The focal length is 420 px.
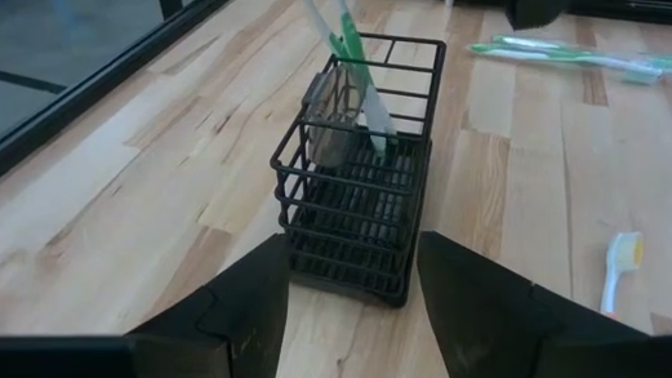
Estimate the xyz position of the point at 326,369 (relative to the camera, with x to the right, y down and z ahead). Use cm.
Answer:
(-0.5, 10.1, 23.6)

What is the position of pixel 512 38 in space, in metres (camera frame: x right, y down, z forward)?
(0.211, -0.181, 0.501)

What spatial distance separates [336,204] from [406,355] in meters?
0.118

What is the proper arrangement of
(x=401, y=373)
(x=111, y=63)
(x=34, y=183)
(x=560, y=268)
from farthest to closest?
(x=111, y=63)
(x=34, y=183)
(x=560, y=268)
(x=401, y=373)

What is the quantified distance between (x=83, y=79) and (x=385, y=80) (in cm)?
31.8

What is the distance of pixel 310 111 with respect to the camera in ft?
0.777

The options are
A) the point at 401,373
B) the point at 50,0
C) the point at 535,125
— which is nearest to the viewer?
the point at 401,373

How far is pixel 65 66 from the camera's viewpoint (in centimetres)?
217.6

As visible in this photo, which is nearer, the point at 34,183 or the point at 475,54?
the point at 34,183

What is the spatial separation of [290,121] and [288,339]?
213mm

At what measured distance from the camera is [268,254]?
9.1 centimetres

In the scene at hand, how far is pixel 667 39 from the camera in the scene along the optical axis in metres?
0.501

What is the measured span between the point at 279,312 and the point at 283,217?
14.7cm

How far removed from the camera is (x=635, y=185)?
13.17 inches

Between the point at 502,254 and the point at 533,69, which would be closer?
the point at 502,254

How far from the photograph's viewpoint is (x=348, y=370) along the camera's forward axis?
9.29 inches

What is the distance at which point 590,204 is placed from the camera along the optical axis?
0.321 metres

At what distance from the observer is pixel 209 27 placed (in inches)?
21.21

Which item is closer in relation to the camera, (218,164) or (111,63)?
(218,164)

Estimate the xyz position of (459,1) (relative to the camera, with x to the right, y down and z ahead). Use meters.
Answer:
(0.174, -0.264, 0.586)

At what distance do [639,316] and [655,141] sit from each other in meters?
0.192

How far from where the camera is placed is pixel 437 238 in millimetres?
105

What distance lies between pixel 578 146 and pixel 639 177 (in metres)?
0.050
